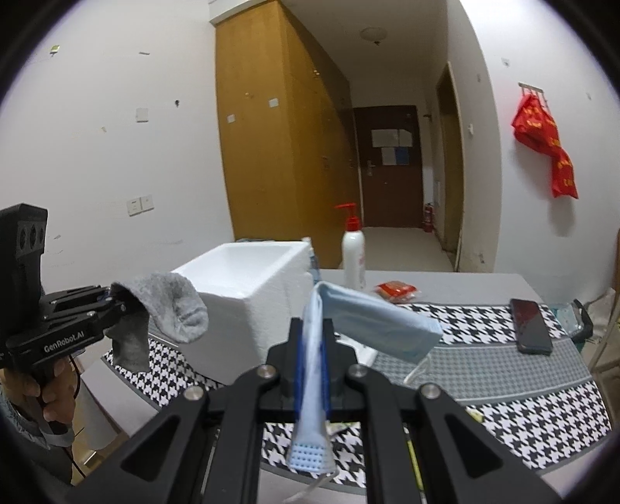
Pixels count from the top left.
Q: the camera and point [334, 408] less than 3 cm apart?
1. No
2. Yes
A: 1. No
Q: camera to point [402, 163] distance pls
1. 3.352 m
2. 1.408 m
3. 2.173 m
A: 1. 3.352 m
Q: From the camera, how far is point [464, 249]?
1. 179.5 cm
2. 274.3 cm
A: 1. 179.5 cm
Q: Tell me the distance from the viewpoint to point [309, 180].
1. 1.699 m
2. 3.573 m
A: 1. 1.699 m
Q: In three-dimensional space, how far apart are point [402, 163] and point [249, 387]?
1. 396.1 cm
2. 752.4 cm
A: 1. 396.1 cm
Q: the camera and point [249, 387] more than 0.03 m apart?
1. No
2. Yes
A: 2. Yes
